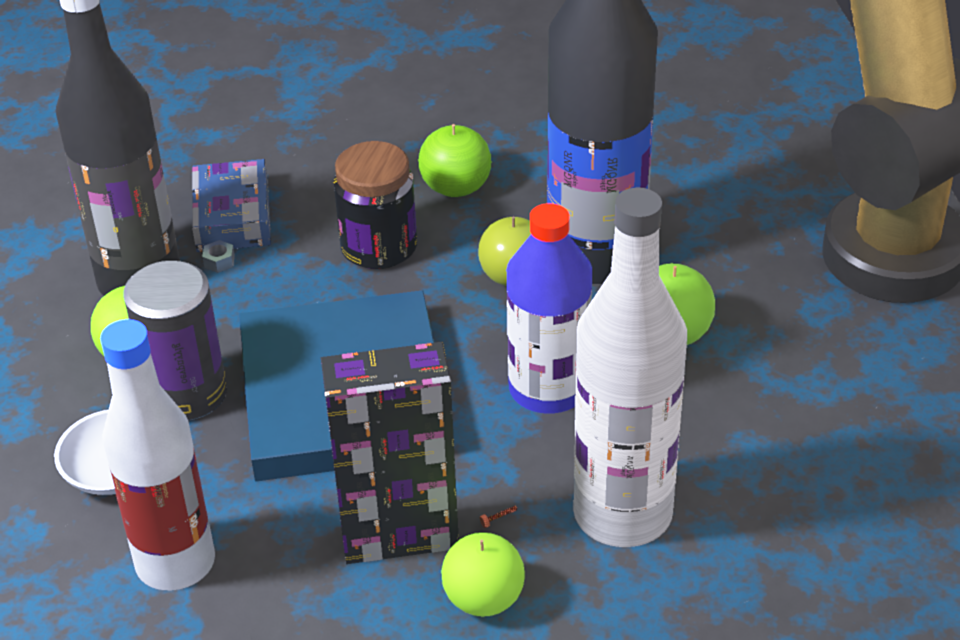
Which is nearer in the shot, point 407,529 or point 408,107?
point 407,529

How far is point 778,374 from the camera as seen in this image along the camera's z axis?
4.607 ft

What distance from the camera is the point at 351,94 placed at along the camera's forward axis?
171.1 cm

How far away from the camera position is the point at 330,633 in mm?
1222

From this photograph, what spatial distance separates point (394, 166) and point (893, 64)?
424 mm

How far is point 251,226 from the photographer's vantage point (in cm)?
152.3

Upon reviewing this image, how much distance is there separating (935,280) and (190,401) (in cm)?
63.4

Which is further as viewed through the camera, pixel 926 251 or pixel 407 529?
pixel 926 251

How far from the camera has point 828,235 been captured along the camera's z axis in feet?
4.867

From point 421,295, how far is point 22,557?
39.3cm

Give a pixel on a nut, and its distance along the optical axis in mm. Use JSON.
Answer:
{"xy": [215, 252], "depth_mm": 1527}

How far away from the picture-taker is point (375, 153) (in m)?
1.477

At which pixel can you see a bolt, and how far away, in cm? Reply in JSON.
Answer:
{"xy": [488, 519], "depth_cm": 128.9}

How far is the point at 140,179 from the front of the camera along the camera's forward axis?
1406 mm

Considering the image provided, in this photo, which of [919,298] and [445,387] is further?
[919,298]

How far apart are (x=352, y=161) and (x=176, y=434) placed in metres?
0.383

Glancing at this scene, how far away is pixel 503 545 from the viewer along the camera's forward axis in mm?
1212

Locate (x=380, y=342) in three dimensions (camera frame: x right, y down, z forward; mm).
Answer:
(-82, 19, 1405)

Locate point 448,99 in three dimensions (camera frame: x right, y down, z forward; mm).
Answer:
(-32, -221, 1701)
